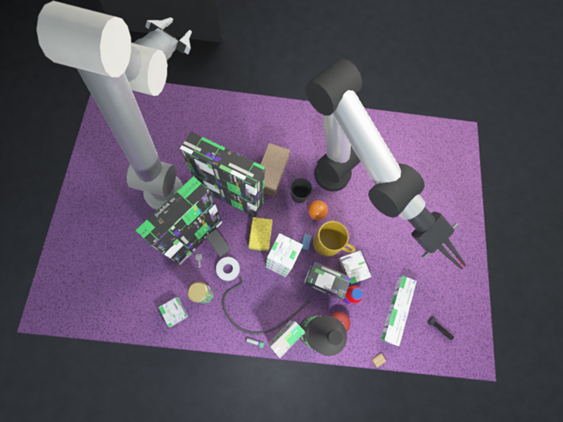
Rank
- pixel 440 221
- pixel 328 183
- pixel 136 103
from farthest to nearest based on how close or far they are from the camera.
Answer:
pixel 328 183
pixel 440 221
pixel 136 103

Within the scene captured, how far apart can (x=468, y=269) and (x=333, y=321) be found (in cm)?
57.8

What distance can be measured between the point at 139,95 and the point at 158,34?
1.583 ft

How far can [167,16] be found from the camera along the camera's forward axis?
2.013 m

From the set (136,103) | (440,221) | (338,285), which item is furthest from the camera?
(338,285)

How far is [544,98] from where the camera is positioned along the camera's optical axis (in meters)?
2.204

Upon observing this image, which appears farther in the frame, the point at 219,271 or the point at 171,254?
the point at 219,271

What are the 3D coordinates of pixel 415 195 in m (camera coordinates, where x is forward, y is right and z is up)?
(0.840, 0.323, 0.038)

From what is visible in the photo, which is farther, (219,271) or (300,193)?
(300,193)

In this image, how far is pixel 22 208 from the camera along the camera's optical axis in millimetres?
1793

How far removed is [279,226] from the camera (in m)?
1.116

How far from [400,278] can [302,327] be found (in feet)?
1.135

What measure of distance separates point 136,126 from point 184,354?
1.249 metres

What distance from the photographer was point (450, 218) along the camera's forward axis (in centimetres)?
116.2

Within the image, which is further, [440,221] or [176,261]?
[176,261]

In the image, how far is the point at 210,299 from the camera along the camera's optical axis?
3.322 ft

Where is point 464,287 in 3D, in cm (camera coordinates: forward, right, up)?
(109.7, 57.6, -24.1)

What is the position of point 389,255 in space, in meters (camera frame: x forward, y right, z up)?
(1.111, 0.345, -0.143)

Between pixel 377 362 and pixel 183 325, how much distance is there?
0.572m

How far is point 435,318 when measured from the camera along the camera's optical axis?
1.042 meters

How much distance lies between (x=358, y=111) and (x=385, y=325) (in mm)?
631

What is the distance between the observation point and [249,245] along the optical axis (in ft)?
3.460

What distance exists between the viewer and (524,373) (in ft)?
5.628
